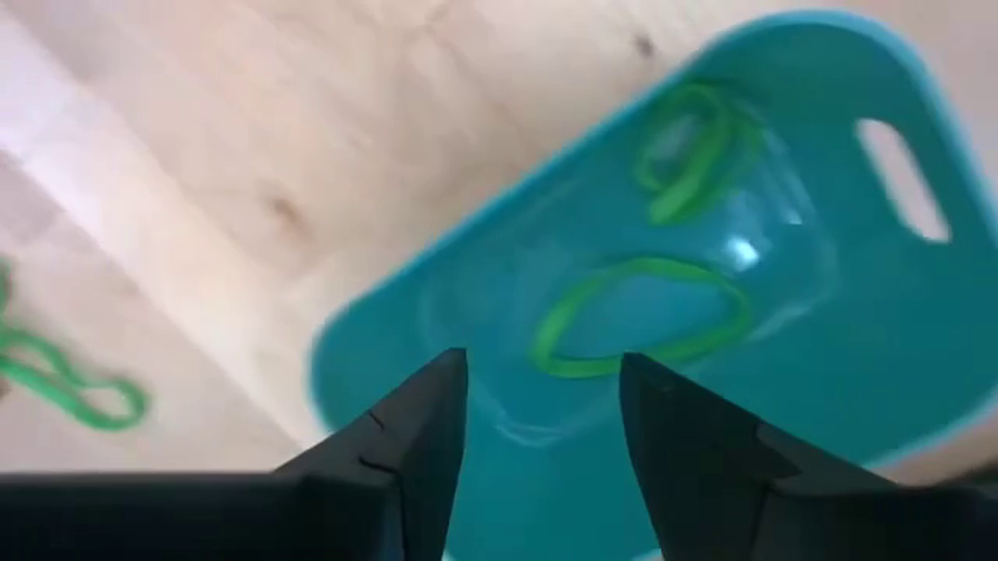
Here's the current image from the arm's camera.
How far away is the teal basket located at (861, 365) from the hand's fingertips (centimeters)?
9.3 cm
